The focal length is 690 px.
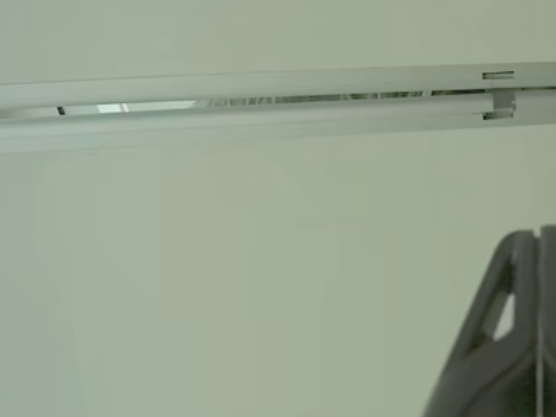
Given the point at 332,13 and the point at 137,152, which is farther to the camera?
the point at 137,152

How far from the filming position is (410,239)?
0.867 meters

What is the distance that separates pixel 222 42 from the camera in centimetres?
80.4

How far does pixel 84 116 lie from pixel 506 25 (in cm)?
48.2

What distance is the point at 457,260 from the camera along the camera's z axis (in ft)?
2.846

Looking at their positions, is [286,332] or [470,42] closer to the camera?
[470,42]

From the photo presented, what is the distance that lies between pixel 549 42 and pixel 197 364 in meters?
0.648

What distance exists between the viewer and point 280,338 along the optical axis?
3.239 ft

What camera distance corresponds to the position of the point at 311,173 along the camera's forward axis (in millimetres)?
853

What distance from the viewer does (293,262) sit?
921 mm

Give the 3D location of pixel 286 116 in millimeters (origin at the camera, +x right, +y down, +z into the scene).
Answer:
(10, -103, 819)

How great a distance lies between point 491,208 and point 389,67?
8.39 inches

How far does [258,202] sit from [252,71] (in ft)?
0.537

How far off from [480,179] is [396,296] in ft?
0.675

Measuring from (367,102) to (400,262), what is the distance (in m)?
0.221

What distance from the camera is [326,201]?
0.868 m

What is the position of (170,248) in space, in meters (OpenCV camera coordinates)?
(-0.126, 0.051, 0.952)

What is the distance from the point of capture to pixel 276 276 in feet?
3.077

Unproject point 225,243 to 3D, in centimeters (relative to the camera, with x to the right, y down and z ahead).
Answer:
(-6.1, 4.5, 93.0)

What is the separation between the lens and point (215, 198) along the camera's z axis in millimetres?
900
